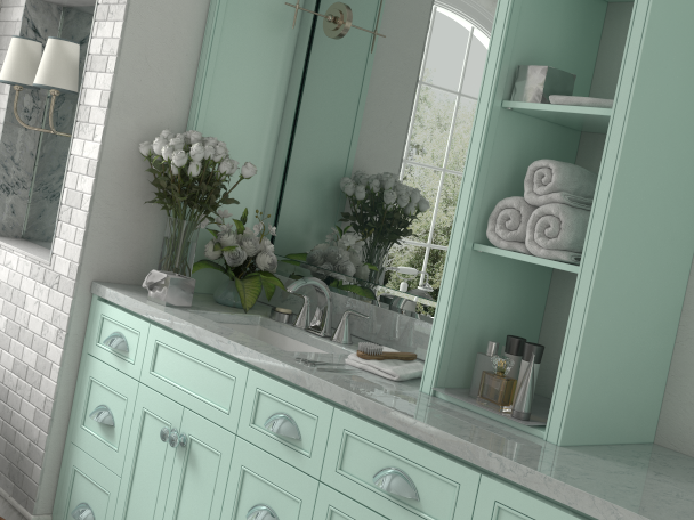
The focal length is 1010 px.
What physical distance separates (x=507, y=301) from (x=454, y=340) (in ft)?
0.77

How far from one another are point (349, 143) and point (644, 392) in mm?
1606

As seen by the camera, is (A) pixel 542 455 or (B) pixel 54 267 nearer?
(A) pixel 542 455

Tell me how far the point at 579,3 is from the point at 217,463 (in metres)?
1.79

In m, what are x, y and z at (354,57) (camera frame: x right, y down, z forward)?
(0.03, -0.80, 3.97)

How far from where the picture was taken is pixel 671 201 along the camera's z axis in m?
2.73

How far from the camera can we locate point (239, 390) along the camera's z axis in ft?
10.3

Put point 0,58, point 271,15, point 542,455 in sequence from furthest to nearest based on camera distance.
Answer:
point 0,58
point 271,15
point 542,455

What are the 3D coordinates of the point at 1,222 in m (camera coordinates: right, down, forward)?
(-1.57, -0.17, 4.54)

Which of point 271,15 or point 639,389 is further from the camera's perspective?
point 271,15

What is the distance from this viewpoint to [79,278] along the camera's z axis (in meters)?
3.83

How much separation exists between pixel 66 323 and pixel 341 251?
3.58 feet

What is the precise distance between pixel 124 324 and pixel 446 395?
134cm

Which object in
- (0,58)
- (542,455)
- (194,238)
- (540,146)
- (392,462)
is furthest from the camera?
(0,58)

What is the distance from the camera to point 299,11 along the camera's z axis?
13.8ft

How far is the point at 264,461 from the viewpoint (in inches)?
118

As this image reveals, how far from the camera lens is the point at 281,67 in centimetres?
420

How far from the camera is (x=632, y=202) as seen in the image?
8.58ft

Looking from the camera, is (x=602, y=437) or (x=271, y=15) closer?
(x=602, y=437)

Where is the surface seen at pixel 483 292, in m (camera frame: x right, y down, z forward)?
(0.40, 0.09, 2.99)

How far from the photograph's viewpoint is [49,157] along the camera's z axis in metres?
4.50

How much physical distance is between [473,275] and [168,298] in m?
1.20

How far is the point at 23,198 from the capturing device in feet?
15.1
